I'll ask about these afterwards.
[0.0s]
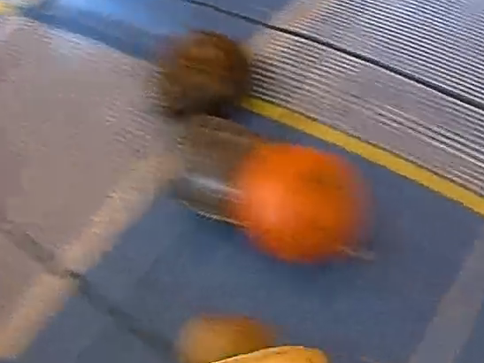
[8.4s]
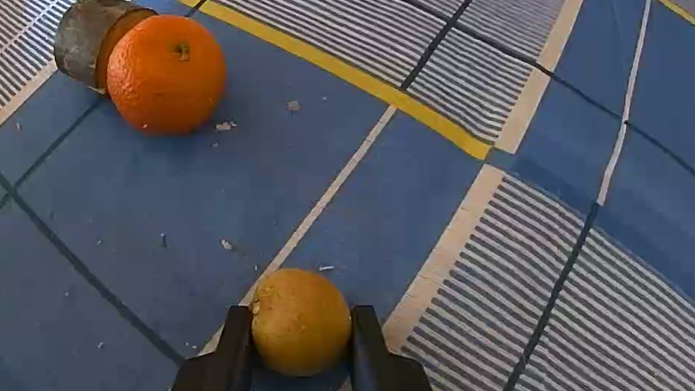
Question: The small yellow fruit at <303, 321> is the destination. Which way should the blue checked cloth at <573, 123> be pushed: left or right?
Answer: Left.

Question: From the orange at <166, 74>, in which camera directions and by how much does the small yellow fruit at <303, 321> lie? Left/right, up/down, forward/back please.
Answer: Right by 0.040 meters / down by 0.065 meters / back by 0.027 meters.

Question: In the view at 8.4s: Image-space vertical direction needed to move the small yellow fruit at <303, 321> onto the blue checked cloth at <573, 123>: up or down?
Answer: Up.

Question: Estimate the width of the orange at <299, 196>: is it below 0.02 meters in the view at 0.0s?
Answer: No.

